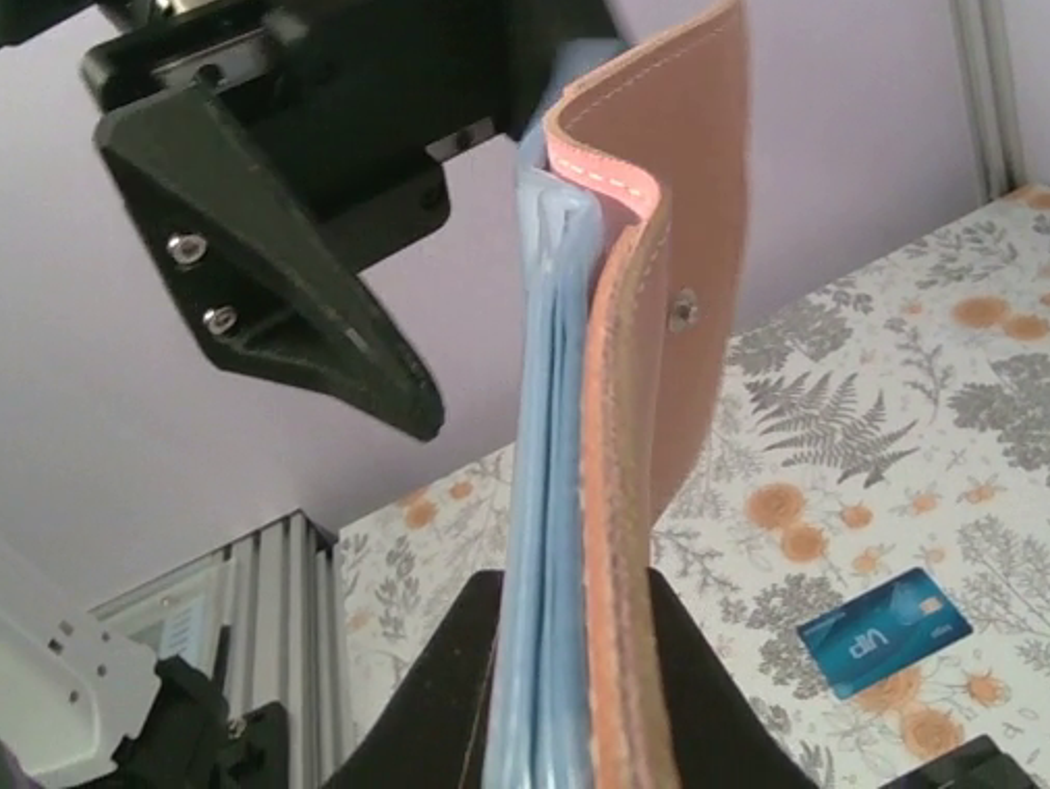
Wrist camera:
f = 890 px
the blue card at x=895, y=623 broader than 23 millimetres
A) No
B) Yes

B

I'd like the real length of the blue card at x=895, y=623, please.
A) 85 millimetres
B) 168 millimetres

A

